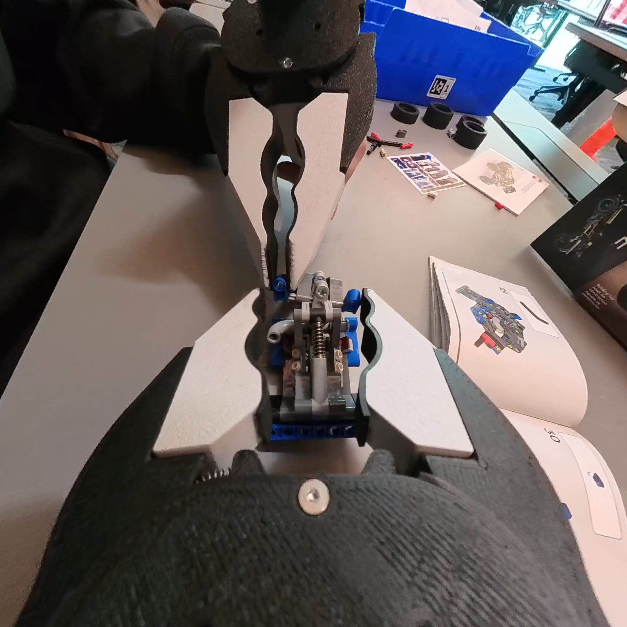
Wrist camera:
Prompt: Quick one: the dark box at (593, 254) or the open instruction booklet at (492, 339), which is farther out from the camera?
Response: the dark box

Prompt: Length of the straight line joining the dark box at (593, 254) and the sticker sheet at (424, 173)?
Response: 20 centimeters

Prompt: The leaflet at (498, 183) — depth?
Response: 37 centimeters

Prompt: Depth estimate for the surface at (10, 136), please.
Response: 19 centimeters

Prompt: Which is nearer to us in this shot, the grey table at (152, 271) or the sticker sheet at (424, 173)?
Response: the grey table

Prompt: camera to the surface at (336, 99) distance pls
Response: 13 centimeters

